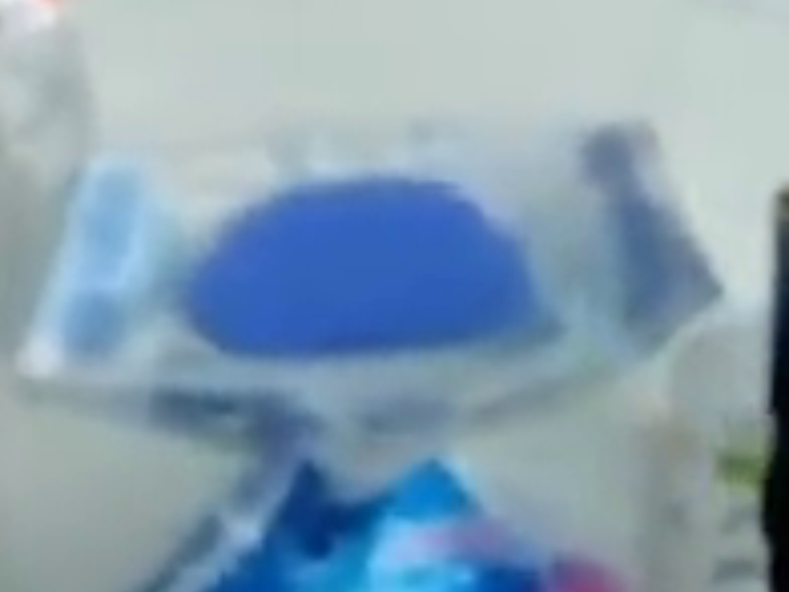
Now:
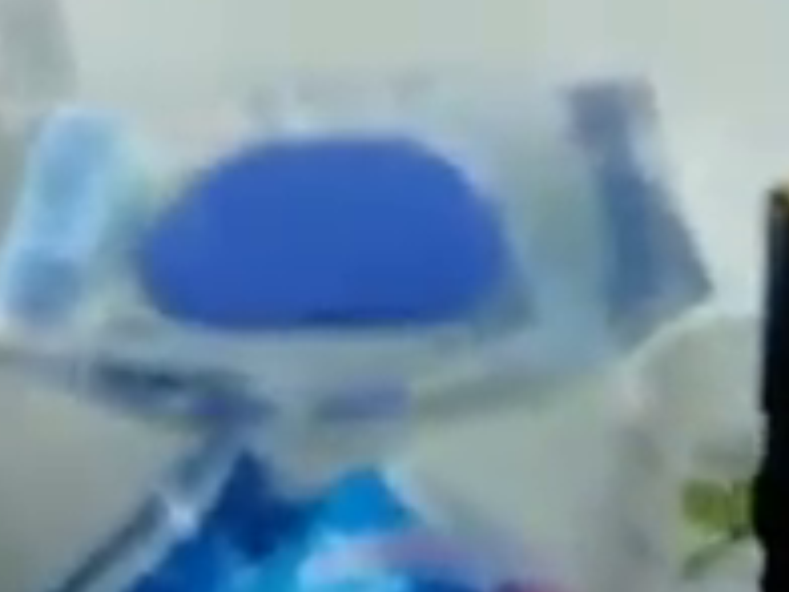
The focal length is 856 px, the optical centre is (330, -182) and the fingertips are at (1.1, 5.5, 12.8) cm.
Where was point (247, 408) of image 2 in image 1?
[299, 425]
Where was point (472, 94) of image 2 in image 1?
[486, 141]
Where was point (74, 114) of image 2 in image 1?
[107, 167]
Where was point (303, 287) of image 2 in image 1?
[341, 317]
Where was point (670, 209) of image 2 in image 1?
[680, 233]
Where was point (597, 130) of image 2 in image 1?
[607, 169]
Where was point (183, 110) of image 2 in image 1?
[211, 160]
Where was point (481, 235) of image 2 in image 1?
[503, 265]
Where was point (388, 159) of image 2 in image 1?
[411, 202]
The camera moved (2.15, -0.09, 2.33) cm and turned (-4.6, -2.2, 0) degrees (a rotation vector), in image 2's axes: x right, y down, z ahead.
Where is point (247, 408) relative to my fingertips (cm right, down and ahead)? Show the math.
Same point in image 1: (299, 425)
Lens distortion: too large to triangulate
Estimated depth ≈ 18.5 cm
Right of the camera ≈ -2.2 cm
Down from the camera ≈ 15.5 cm
From the fingertips = (right, down, depth) - fingertips = (-2.2, 15.5, 18.5) - (1.1, 5.5, 12.8) = (-3.3, 10.0, 5.7) cm
Would the fingertips close on that exact spot? no
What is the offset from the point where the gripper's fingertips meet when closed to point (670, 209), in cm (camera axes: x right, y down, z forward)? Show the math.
Same point in image 1: (680, 233)
Lens distortion: too large to triangulate
Estimated depth ≈ 20.4 cm
Right of the camera ≈ 9.3 cm
Down from the camera ≈ 10.7 cm
From the fingertips = (right, down, depth) - fingertips = (9.3, 10.7, 20.4) - (1.1, 5.5, 12.8) = (8.2, 5.2, 7.6) cm
Would the fingertips close on that exact spot? no
